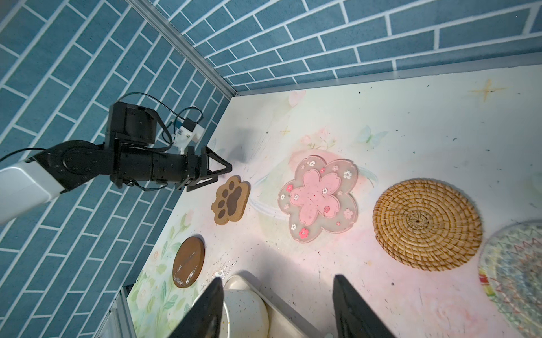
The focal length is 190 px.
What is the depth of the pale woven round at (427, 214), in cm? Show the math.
True size ≈ 10.6 cm
Opposite edges: (427, 179), (427, 269)
Size in pixels = 269 - 179 = 90 px
Distance = focal length × true size / size in pixels = 190 × 10.6 / 90 = 22.4 cm
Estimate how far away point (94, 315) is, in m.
0.585
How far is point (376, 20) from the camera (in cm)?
31.2
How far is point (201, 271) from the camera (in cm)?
44.1
